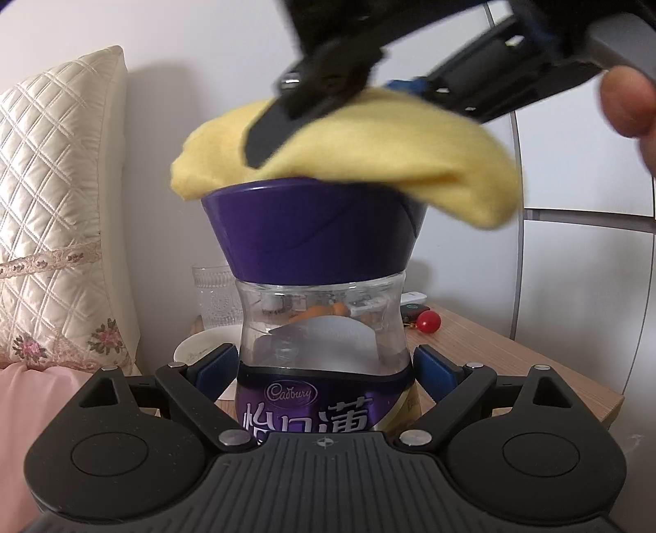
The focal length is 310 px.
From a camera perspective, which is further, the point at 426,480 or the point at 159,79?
the point at 159,79

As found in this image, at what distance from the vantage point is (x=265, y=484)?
45 mm

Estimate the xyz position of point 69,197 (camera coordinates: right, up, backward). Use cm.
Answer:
(-35.1, 10.0, -29.7)

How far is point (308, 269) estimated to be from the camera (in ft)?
0.333

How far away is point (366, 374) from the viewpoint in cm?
10.8

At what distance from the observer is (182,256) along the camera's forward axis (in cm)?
47.9

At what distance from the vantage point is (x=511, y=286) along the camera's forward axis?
0.652m

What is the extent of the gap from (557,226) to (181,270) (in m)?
0.747

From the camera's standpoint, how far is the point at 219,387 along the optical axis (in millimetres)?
114

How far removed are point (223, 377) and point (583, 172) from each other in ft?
2.250

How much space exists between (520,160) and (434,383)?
0.702 meters

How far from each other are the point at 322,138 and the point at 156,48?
0.589 meters

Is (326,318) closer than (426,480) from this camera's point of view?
No

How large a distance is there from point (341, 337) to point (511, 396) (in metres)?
0.063

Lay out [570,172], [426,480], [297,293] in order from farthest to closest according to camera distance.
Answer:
1. [570,172]
2. [297,293]
3. [426,480]

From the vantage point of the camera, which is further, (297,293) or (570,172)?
(570,172)

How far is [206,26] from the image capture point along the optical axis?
0.413 meters

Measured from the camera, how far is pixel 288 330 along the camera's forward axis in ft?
0.359

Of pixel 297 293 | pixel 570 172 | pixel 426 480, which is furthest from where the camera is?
pixel 570 172

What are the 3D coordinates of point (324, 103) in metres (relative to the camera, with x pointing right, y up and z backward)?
(-0.002, 0.049, -0.081)

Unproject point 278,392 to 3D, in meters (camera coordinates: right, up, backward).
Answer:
(-0.019, -0.045, -0.107)

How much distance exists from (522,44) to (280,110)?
0.313 feet

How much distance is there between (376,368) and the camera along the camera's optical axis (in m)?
0.110
